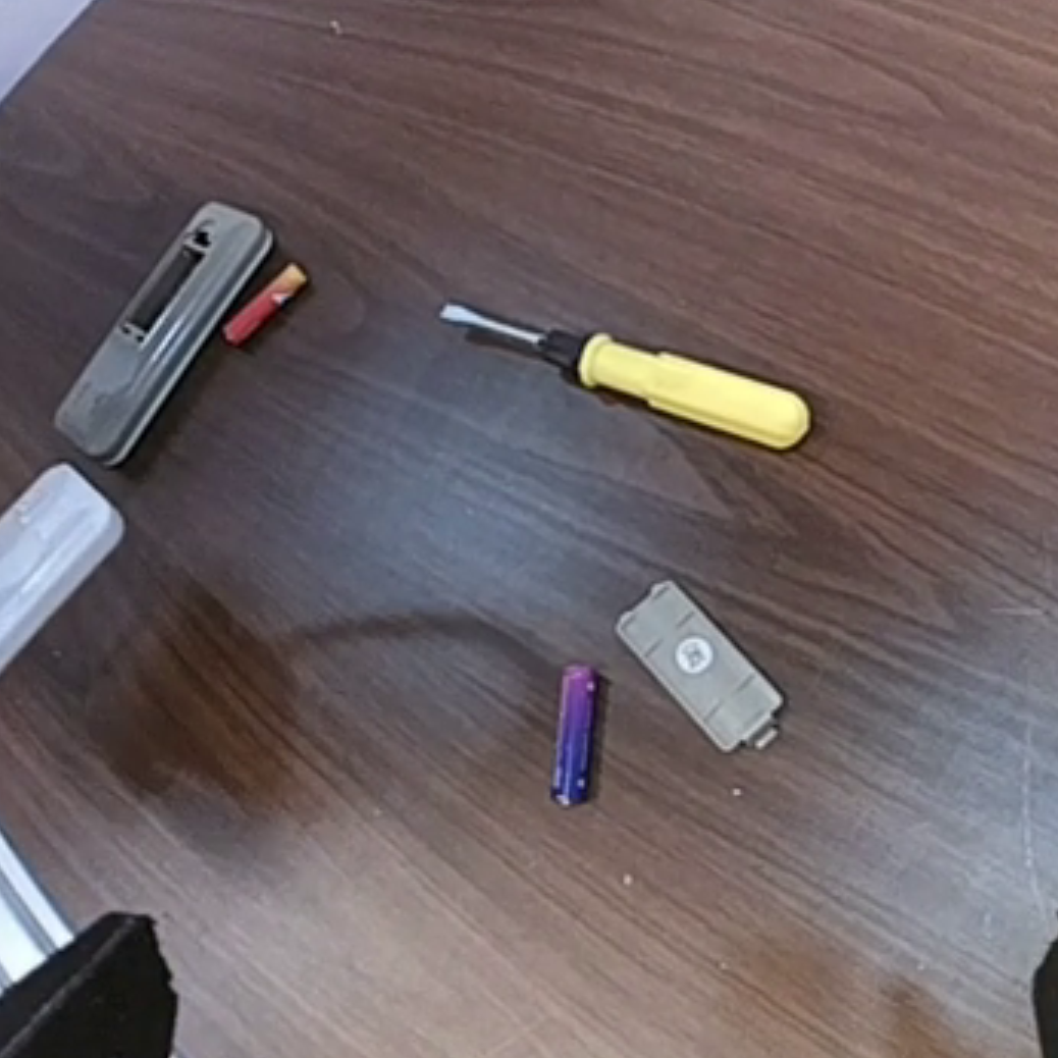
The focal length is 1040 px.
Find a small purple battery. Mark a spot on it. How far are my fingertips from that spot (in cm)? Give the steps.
Where the fingertips would meet: pixel (606, 992), depth ~ 9.2 cm
Small purple battery: pixel (579, 680), depth ~ 32.0 cm
Ahead = object depth - fingertip depth = 32.0 - 9.2 = 22.8 cm
Right of the fingertips ~ -0.5 cm
Down from the fingertips ~ 2.2 cm
Total distance = sqrt(ahead**2 + right**2 + down**2) = sqrt(22.8**2 + (-0.5)**2 + 2.2**2) = 22.9 cm
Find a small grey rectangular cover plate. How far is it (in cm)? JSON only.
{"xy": [169, 319], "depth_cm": 43.5}
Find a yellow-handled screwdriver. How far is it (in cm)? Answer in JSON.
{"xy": [686, 389], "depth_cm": 34.7}
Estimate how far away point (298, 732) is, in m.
0.35
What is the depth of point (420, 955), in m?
0.30
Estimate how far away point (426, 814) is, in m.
0.32
